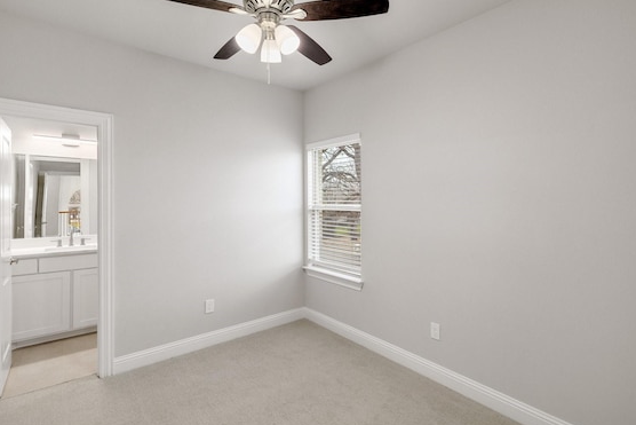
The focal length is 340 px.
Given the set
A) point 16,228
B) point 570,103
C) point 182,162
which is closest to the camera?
point 570,103

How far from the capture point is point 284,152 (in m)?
3.83

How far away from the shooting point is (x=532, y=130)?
2.06 metres

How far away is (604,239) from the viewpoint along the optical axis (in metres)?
1.80

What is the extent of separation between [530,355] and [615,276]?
0.69m

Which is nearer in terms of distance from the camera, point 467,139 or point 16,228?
point 467,139

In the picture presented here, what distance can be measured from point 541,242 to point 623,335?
590 mm

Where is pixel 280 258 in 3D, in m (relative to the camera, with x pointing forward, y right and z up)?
(3.84, -0.41, -0.51)

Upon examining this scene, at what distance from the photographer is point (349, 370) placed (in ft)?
9.27

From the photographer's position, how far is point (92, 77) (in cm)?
267

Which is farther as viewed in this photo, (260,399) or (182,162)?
(182,162)

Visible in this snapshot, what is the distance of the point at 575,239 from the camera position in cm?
190

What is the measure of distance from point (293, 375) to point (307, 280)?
136 cm

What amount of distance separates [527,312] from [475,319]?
37cm

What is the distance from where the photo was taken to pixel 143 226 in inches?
115

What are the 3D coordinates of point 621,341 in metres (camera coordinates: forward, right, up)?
(1.75, 1.58, -0.67)

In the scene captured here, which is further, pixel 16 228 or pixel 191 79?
pixel 16 228

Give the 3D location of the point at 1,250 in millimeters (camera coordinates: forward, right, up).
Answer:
(2495, -2238, -267)

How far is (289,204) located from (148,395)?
2176 mm

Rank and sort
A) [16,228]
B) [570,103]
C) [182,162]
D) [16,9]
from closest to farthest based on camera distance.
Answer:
[570,103] < [16,9] < [182,162] < [16,228]

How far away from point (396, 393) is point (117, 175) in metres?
2.72

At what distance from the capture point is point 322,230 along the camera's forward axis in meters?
3.93

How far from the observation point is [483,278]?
2.34 m
